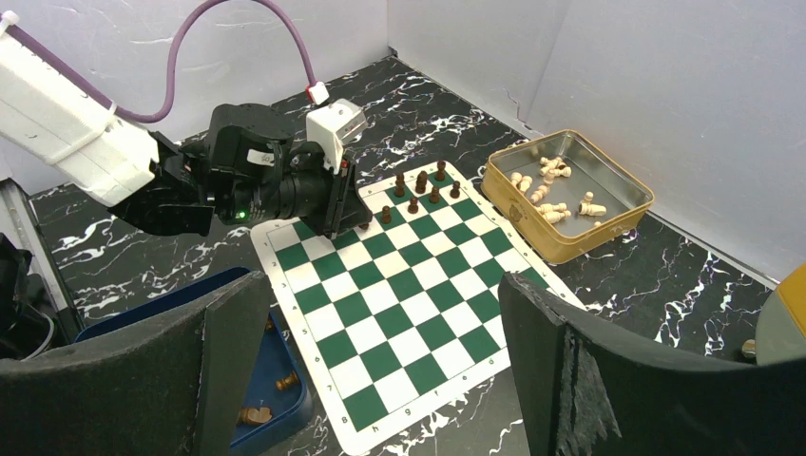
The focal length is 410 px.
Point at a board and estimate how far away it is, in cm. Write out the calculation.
Location: (387, 290)
Edges: (297, 344), (526, 245)
Apparent size = sqrt((526 - 297)^2 + (344 - 245)^2) = 249 px
Actual size ≈ 33.1 cm
Depth = focal length * actual size / apparent size = 410 * 33.1 / 249 = 54.5 cm
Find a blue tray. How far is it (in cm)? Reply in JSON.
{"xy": [289, 412], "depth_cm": 37.1}
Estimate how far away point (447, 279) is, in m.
0.537
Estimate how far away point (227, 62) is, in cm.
72.6
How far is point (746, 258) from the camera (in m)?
0.582
